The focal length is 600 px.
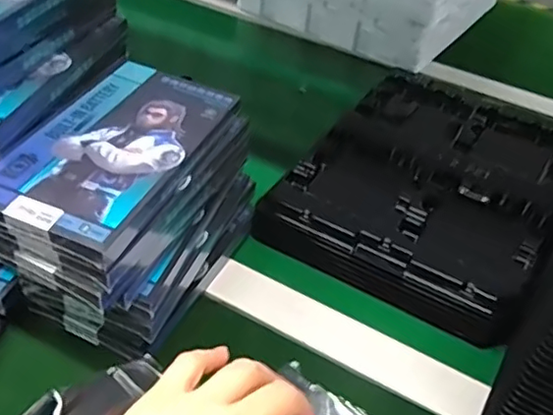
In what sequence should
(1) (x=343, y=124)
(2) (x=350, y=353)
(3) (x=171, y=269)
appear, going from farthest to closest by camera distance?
(1) (x=343, y=124) > (2) (x=350, y=353) > (3) (x=171, y=269)

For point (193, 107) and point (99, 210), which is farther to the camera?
point (193, 107)

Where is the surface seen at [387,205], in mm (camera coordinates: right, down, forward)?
(95, -2, 517)

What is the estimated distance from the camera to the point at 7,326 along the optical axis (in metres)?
0.42

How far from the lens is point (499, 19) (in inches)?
38.14

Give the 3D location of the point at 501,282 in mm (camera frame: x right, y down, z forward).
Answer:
(180, 60, 482)

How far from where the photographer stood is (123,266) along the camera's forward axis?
32.9 cm

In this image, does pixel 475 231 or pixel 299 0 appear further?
pixel 299 0

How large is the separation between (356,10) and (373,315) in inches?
15.45

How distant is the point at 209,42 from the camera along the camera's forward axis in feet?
3.09

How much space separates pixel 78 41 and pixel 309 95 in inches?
19.38

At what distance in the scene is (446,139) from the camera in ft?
1.92

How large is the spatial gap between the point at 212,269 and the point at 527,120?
373 millimetres

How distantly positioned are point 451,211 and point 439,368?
6.14 inches

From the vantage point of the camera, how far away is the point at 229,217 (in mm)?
475

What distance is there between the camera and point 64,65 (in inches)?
16.03

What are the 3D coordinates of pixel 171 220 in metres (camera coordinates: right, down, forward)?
(-0.064, 0.008, 0.369)

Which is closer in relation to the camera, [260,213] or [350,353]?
[350,353]

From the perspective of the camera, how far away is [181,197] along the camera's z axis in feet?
1.22

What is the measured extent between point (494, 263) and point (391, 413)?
15.9cm

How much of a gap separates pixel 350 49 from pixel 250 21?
0.522 feet

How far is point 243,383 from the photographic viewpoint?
0.30m

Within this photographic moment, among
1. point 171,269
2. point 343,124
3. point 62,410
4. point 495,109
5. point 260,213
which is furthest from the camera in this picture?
point 495,109
